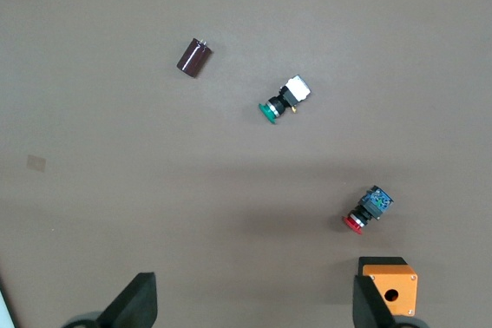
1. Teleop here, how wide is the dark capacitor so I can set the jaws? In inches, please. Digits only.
1.2
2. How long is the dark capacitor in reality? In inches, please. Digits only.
2.1
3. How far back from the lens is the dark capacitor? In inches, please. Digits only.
19.8
